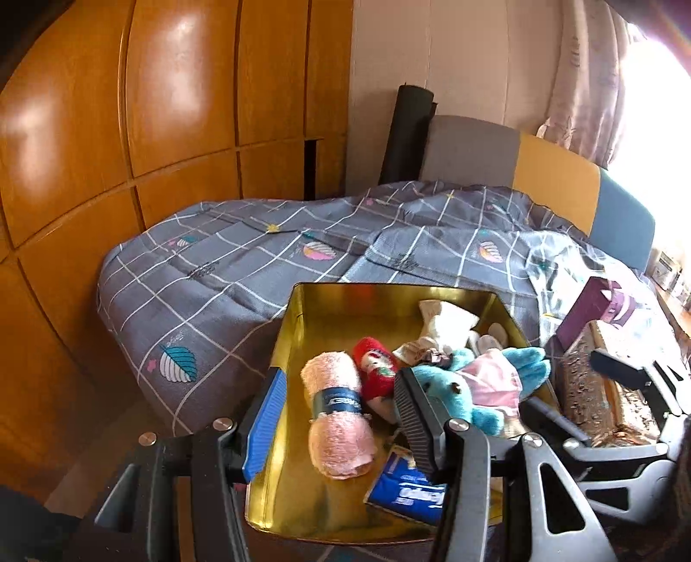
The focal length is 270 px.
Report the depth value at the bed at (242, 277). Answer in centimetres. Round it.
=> It's 43 centimetres away.
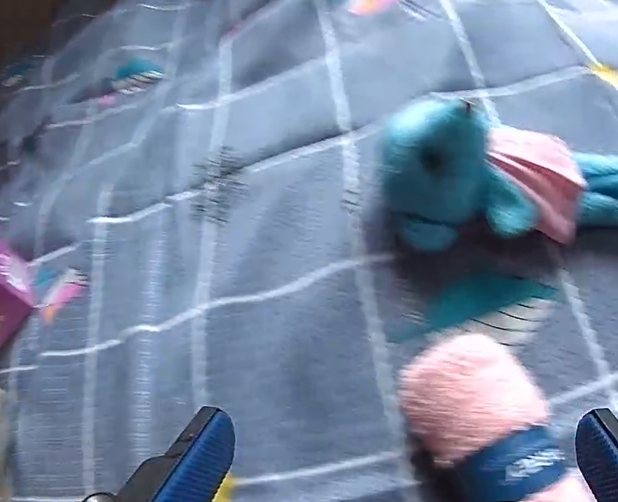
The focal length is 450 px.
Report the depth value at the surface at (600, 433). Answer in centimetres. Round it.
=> It's 8 centimetres away.
